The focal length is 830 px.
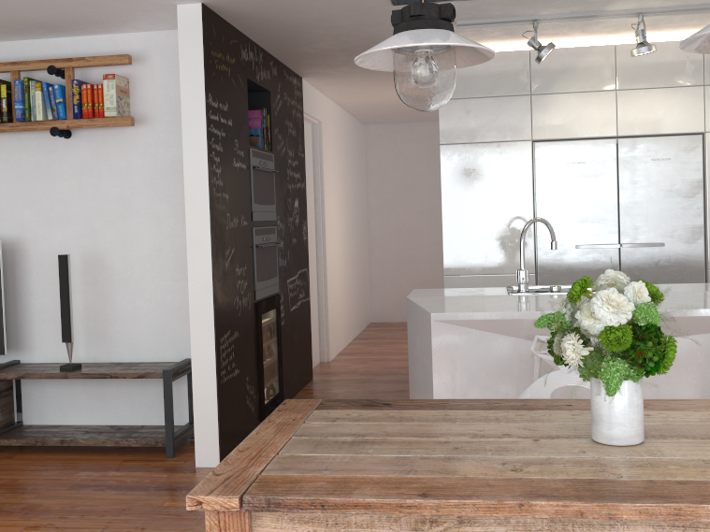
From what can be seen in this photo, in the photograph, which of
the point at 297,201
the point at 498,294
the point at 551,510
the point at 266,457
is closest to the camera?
the point at 551,510

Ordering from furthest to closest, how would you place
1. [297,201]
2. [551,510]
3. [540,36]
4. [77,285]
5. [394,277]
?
[394,277], [297,201], [540,36], [77,285], [551,510]

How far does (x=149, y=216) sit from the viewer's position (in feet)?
16.7

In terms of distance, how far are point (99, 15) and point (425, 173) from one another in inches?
244

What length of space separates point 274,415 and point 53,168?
10.7ft

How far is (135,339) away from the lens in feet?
16.9

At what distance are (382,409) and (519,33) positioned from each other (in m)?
3.57

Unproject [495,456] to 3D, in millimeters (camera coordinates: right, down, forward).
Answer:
(345, 469, 2048)

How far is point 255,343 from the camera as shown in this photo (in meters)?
5.27

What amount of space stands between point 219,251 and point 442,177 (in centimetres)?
188

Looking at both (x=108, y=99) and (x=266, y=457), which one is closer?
(x=266, y=457)

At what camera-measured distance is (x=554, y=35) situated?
5.51m

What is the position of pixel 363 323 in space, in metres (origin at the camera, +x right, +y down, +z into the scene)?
(0.10, 0.68, 9.94)

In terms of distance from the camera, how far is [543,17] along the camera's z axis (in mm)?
4915

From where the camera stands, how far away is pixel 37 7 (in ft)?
14.4

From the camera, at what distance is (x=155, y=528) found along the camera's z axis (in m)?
3.67

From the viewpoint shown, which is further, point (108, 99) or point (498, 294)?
point (108, 99)

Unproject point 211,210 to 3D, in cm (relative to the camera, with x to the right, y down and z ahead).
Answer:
(-77, -30, 448)

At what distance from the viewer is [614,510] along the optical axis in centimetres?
169

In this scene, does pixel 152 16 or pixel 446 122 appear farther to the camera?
pixel 446 122

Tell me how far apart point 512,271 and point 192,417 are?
235cm

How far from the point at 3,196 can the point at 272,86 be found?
76.1 inches

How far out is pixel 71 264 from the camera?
5.18 metres
